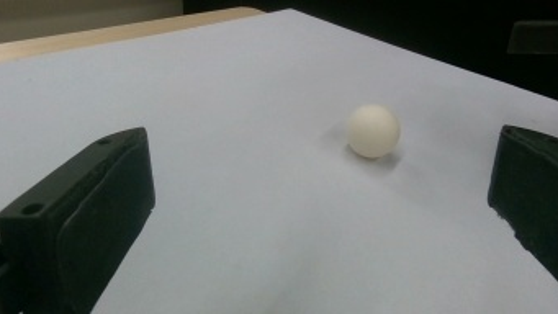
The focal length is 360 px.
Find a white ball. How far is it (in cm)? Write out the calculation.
Pixel: (372, 123)
Edge pixels: (347, 131), (400, 131)
Size in the image = 400 − 347 = 53 px
Actual size ≈ 3.7 cm
Distance = focal length × actual size ÷ size in the image = 360 × 3.7 ÷ 53 = 25.1 cm
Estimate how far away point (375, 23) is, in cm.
90.7
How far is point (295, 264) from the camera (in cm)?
18.4
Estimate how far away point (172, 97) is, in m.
0.31
